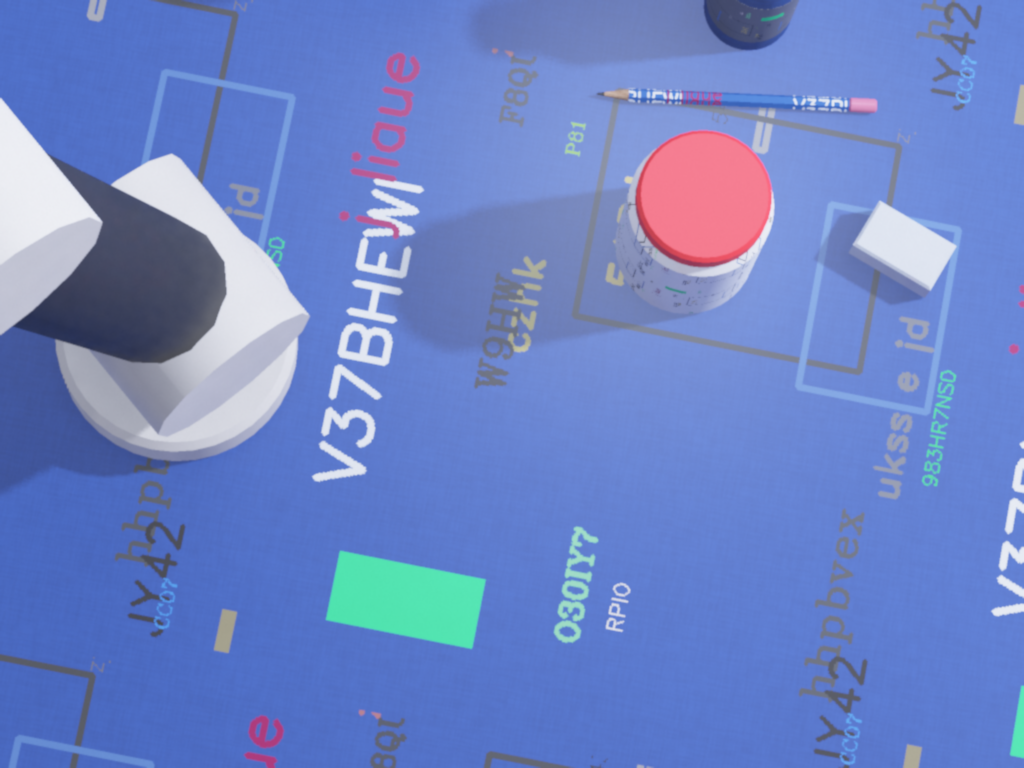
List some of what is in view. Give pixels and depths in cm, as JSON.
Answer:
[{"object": "pencil", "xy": [744, 100], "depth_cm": 196.6}]

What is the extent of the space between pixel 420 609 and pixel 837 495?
0.219 m

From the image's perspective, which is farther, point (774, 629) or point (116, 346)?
point (774, 629)

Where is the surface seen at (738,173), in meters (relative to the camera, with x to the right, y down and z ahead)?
(0.110, -0.102, 1.850)

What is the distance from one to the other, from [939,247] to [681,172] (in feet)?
0.549

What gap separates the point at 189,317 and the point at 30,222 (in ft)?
1.233

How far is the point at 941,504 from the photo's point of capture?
193.6 centimetres

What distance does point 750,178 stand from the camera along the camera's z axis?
1.850m

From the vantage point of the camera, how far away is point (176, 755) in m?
1.894

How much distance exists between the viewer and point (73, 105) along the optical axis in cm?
195.6

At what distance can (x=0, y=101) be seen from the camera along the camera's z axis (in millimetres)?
1386

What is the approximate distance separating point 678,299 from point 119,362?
296 millimetres

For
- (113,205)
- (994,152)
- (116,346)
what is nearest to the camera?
(113,205)

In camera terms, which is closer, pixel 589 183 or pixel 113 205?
pixel 113 205

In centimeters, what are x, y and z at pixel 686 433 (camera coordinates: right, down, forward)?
(8.9, 2.5, 193.8)

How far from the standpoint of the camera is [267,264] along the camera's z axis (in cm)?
190.9

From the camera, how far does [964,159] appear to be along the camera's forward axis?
1.973m

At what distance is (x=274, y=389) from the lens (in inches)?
74.70
